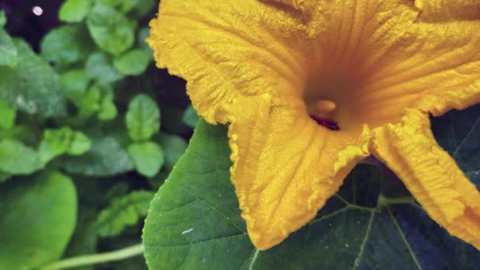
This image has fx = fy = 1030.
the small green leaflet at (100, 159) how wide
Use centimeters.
2.2
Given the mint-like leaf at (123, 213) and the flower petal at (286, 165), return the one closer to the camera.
flower petal
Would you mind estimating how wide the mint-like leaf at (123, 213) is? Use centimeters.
1.8
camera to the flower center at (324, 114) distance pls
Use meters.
0.499
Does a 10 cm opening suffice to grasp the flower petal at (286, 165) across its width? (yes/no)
Yes
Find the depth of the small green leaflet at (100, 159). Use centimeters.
58.3
